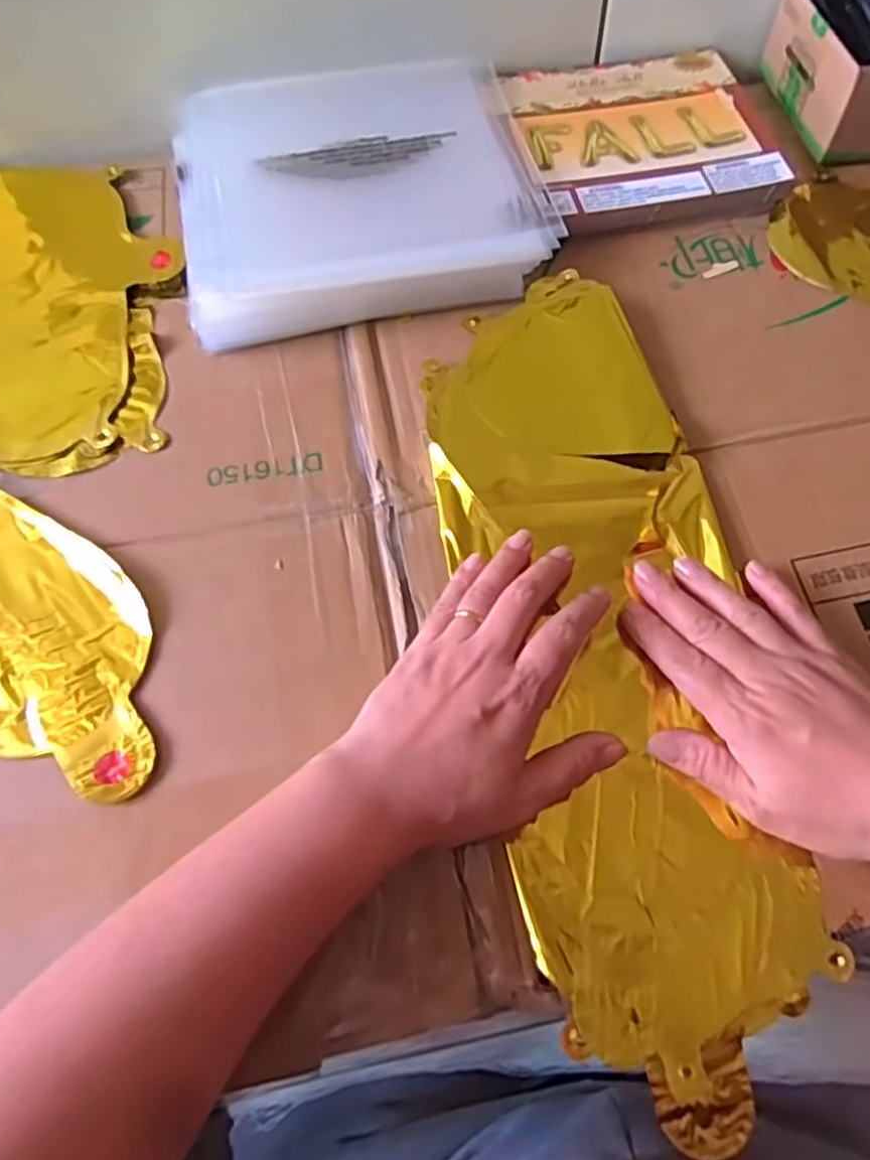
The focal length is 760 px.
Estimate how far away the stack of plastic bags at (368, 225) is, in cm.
51.7
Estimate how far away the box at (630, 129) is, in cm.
56.0
